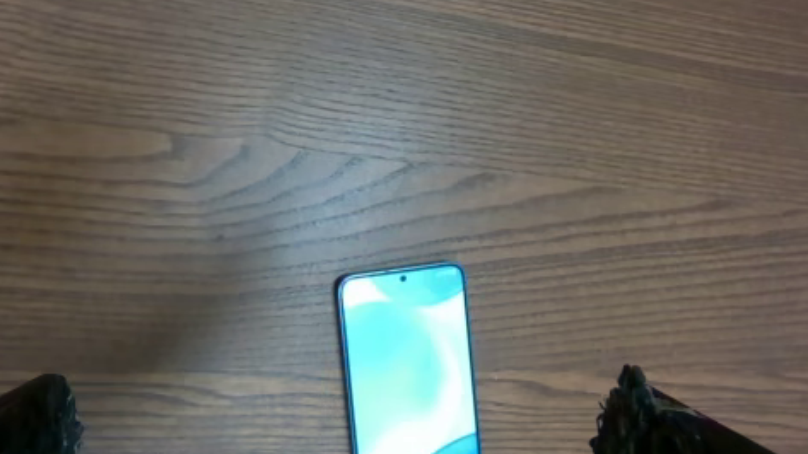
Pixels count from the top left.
the phone at (404, 309) distance along gripper axis - 7.2 inches
TCP lateral offset to the phone at (404, 309) - 1.2 inches right
